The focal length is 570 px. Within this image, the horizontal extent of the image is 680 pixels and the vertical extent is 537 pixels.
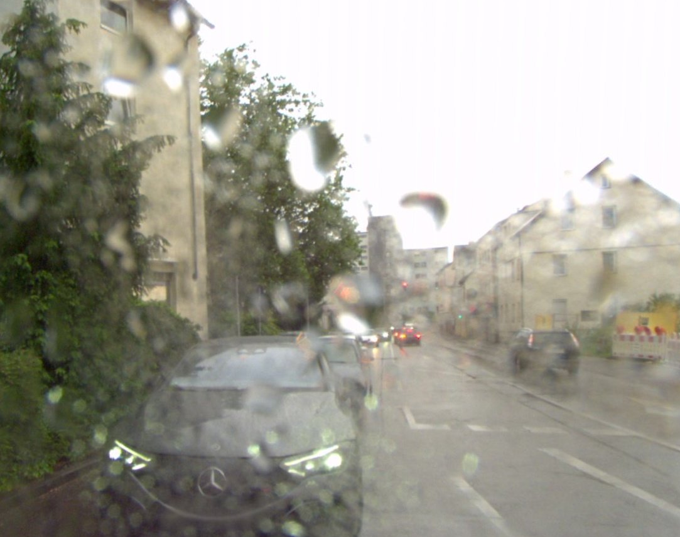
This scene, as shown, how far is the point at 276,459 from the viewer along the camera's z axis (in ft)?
12.0

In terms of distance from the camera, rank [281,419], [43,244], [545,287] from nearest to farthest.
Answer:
[281,419]
[43,244]
[545,287]

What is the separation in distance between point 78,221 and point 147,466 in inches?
161

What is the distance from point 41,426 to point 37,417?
11 cm

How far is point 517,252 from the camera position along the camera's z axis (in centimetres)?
4310

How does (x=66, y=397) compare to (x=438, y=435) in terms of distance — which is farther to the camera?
(x=438, y=435)

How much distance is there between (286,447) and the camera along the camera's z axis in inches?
151

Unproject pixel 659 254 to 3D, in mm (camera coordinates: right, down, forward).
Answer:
(18664, -533, 40706)

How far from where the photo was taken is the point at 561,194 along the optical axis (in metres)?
50.7

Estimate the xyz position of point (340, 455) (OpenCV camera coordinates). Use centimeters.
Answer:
(-3, 127, 384)

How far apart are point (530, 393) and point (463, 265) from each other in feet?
187

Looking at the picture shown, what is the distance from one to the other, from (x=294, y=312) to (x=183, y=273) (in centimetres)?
2249

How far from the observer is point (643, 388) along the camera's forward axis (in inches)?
980

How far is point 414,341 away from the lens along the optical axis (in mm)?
50664

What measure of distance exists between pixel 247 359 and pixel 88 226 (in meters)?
3.11

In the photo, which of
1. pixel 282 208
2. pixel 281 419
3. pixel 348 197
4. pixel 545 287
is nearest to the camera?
pixel 281 419

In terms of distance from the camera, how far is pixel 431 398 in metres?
14.1

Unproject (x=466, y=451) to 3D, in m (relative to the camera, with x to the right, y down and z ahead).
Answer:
(1.61, 2.52, 8.13)

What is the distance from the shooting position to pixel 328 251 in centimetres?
3026

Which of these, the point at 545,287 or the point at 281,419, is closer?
the point at 281,419

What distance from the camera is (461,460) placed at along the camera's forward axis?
25.1 ft

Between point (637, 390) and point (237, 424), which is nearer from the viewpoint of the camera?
point (237, 424)

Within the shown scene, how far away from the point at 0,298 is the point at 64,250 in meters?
0.97
